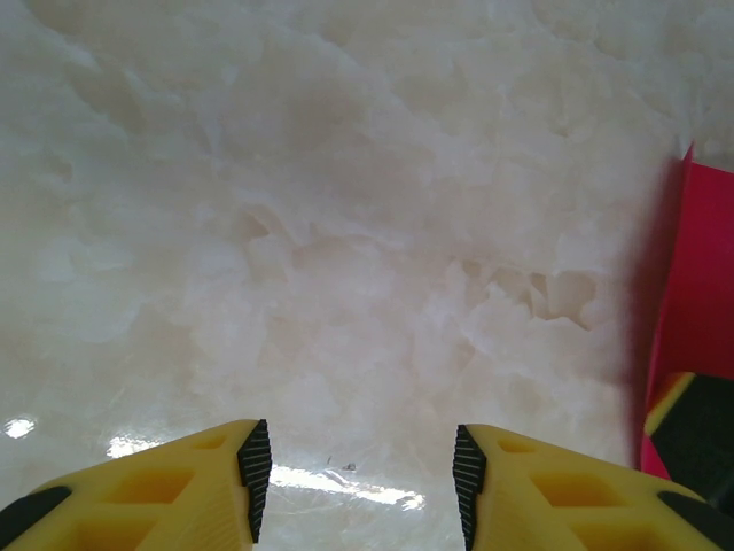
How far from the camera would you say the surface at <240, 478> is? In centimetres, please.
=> 7.9 cm.
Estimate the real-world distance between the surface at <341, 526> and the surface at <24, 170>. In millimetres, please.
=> 185 mm.
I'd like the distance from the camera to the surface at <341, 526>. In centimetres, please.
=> 19.8 cm.
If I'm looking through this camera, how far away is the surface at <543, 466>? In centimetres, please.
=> 7.2 cm.
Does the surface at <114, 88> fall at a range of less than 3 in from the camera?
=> No.
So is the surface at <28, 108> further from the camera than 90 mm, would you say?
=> Yes.
